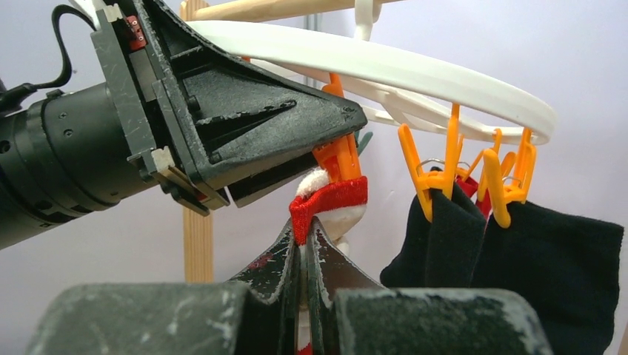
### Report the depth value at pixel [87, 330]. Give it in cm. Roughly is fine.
3 centimetres

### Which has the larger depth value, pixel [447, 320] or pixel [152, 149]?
Pixel [152, 149]

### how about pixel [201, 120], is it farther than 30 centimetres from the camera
No

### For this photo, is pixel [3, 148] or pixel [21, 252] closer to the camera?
Pixel [3, 148]

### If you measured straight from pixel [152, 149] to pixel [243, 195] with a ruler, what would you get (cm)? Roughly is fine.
6 centimetres

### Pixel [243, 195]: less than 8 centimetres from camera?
No

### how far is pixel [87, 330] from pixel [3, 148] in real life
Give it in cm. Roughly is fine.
16 centimetres

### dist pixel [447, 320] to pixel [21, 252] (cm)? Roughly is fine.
73 centimetres

